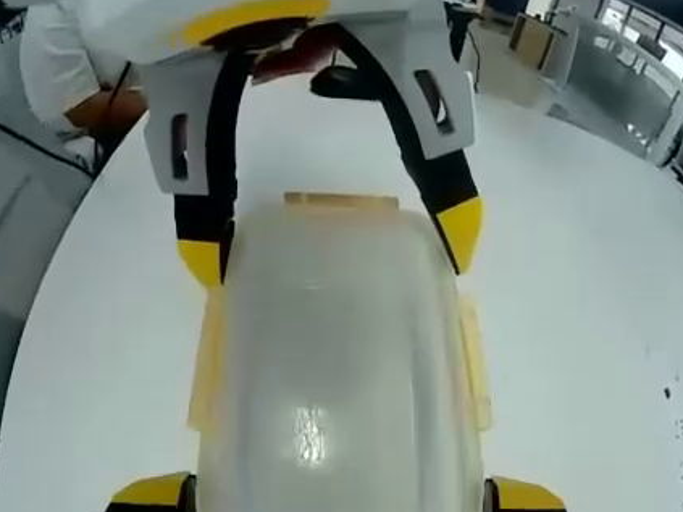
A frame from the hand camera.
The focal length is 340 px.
**Question:** Find the container and give the pixel.
**Answer:** <339, 386>

**Question:** Measure how far the white table located at <590, 304> and the surface at <100, 102> are from each other. [millimeters]
**Answer:** 744

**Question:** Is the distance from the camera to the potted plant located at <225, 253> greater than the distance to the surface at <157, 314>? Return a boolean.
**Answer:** not in the image

**Question:** what's the real distance the surface at <401, 83> to the surface at <97, 79>
[millimeters]
**Answer:** 601

**Question:** which is nearer, the surface at <509, 339> or the surface at <430, 343>
**Answer:** surface at <430, 343>

